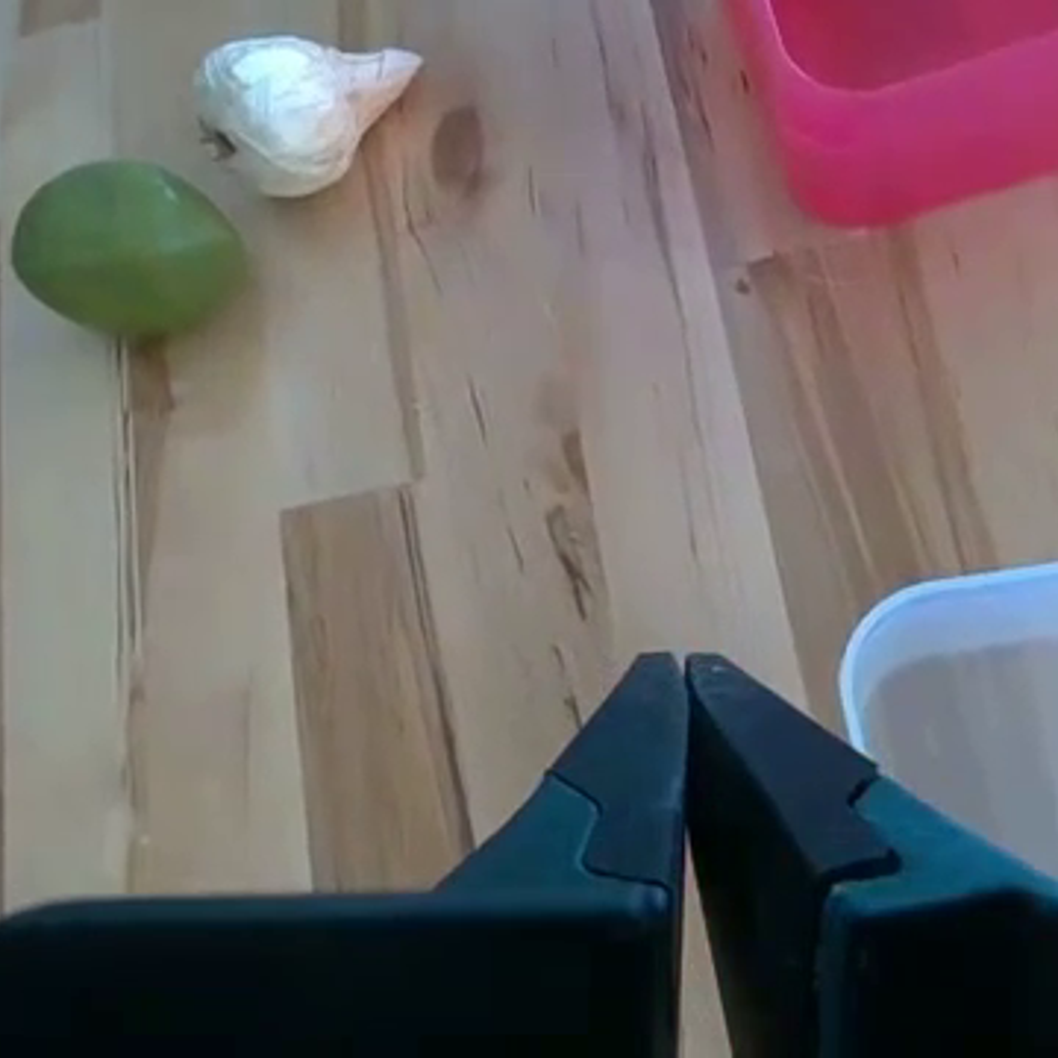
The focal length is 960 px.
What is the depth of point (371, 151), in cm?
29.1
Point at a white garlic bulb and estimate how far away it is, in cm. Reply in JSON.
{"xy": [289, 98], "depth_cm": 25.4}
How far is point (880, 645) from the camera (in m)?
0.233
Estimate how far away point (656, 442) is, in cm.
25.6
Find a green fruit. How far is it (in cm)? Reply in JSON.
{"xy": [127, 245], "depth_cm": 25.1}
